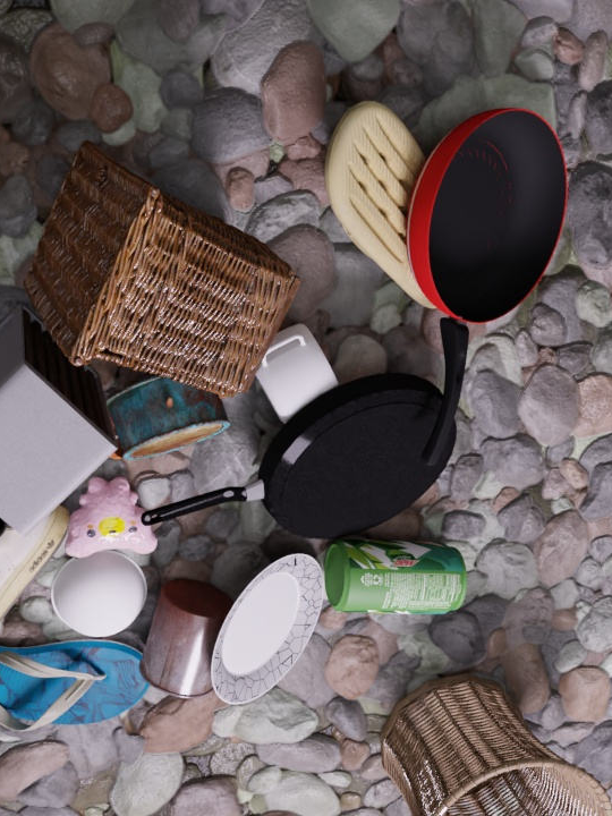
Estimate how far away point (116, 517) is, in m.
1.12
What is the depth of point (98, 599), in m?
1.16
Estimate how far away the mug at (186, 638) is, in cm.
119.1
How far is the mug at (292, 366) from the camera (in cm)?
107.9
